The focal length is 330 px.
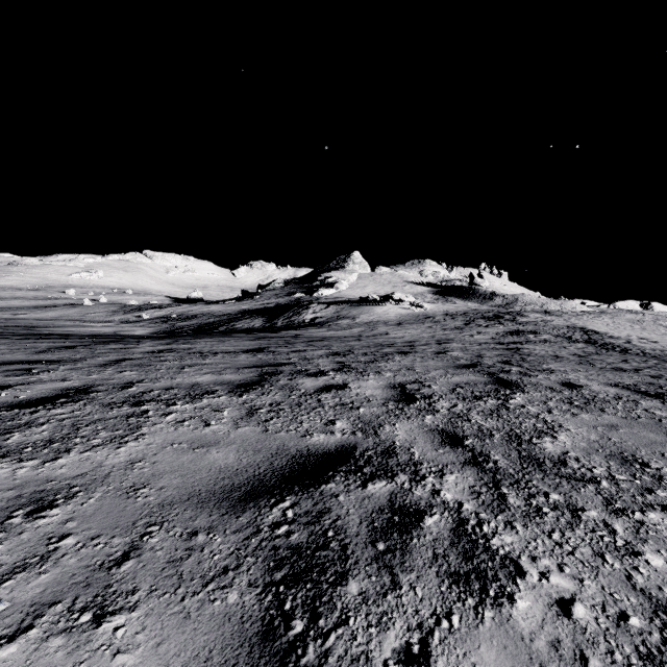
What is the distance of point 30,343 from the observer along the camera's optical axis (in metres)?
7.96

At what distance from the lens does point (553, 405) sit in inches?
169

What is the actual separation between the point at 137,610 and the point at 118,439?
68.5 inches

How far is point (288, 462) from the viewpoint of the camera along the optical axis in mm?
2416

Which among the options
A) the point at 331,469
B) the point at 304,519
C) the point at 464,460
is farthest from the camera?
the point at 464,460

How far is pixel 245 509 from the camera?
1.84 m

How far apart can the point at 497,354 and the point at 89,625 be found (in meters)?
10.6

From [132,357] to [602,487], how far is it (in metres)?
7.10

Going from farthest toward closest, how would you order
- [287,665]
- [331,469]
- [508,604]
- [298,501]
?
[331,469], [298,501], [508,604], [287,665]

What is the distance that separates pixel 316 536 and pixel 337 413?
6.37 ft

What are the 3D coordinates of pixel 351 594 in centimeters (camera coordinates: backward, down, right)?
(-133, 104, 7)

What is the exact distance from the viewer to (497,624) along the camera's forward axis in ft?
4.06

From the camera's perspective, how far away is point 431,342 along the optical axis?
13.2 metres

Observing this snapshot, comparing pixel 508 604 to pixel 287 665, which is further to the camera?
pixel 508 604

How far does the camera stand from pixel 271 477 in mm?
2188

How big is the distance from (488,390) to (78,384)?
5.62 metres

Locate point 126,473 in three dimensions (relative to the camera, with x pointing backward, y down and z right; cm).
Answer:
(-214, 90, -133)

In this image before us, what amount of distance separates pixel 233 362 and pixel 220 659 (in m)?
5.63

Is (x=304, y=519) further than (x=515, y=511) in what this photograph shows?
No

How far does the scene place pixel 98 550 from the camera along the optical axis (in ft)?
4.87

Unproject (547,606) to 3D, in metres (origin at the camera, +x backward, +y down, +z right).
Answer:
(-1.33, 1.09, 0.85)

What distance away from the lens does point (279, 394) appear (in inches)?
165

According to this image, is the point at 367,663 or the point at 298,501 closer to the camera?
the point at 367,663
